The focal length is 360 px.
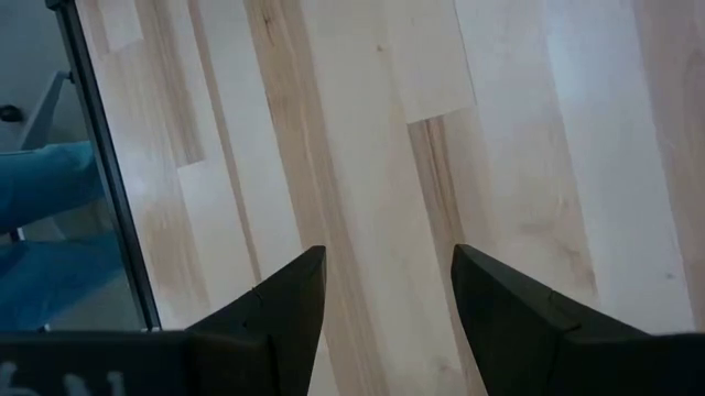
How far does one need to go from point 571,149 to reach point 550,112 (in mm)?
24

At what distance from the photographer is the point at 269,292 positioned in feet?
0.243

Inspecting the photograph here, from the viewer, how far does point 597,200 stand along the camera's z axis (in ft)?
0.673

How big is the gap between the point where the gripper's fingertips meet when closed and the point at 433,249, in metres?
0.129

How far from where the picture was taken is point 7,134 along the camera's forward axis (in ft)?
3.758

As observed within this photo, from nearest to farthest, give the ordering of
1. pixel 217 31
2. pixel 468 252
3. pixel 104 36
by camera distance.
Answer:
pixel 468 252, pixel 217 31, pixel 104 36

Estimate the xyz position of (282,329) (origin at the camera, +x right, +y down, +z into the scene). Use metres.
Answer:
(-0.014, 0.023, 0.065)

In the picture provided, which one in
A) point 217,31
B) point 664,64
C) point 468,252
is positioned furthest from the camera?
point 217,31

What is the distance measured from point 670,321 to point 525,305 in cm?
20.4

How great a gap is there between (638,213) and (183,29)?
1.056 feet

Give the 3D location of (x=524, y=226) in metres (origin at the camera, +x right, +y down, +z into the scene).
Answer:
(0.101, 0.015, 0.217)

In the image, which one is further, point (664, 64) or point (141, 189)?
point (141, 189)

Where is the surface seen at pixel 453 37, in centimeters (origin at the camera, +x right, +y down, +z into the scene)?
(5.7, -9.9, 21.6)

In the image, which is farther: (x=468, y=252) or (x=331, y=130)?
(x=331, y=130)

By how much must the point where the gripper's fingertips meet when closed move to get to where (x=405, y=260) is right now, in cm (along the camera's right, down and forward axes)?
(2.1, 2.0, 12.8)

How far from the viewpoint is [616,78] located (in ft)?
0.646

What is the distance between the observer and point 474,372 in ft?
0.769

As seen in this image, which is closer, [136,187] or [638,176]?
[638,176]

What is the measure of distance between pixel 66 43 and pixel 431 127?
299mm

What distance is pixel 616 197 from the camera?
20.3 centimetres

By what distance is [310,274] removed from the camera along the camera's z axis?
0.275ft

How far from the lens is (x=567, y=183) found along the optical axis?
0.208 meters

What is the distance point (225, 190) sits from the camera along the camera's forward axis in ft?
0.872

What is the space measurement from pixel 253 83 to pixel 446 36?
0.133 meters

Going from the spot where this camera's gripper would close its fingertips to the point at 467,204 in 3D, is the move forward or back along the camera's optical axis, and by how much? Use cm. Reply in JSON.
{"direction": "forward", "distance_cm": 11.5}

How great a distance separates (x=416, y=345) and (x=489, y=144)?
0.461ft

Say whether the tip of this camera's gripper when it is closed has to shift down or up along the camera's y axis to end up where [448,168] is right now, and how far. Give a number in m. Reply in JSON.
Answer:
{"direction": "up", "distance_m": 0.039}
